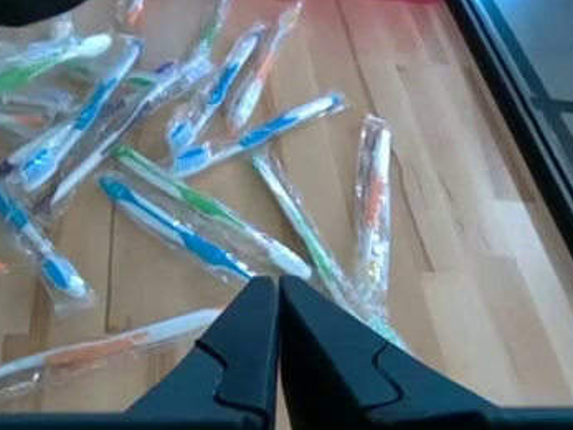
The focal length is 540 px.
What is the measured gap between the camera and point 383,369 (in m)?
0.069

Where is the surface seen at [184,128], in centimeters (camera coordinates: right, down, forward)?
(-8.0, -6.7, 41.1)

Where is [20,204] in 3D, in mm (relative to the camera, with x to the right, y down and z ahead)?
(-177, -7, 342)

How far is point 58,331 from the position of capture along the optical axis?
306mm

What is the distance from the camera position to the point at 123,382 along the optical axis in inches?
11.80

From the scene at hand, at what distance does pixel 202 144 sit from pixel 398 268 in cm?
17.3

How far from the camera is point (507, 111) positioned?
529 millimetres

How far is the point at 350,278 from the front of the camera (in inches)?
14.90

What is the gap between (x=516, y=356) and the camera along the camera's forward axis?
1.247 ft

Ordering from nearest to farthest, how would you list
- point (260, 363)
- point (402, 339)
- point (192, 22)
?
point (260, 363), point (402, 339), point (192, 22)

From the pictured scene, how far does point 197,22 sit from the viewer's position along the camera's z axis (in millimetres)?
502

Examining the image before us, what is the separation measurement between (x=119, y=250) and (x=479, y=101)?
0.377 metres

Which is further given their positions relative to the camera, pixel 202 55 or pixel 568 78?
pixel 568 78

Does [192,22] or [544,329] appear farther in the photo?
[192,22]

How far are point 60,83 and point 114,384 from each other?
9.62 inches

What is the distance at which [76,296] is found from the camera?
0.320 meters

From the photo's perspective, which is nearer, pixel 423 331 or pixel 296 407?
pixel 296 407

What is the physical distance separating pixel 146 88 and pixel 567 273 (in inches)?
14.16

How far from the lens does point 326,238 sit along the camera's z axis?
39.5cm

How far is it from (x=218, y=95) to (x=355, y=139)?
0.122 metres

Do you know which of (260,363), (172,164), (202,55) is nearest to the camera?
(260,363)

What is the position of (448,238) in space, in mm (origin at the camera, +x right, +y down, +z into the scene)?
(123, 18, 426)

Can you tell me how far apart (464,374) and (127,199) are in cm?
25.3
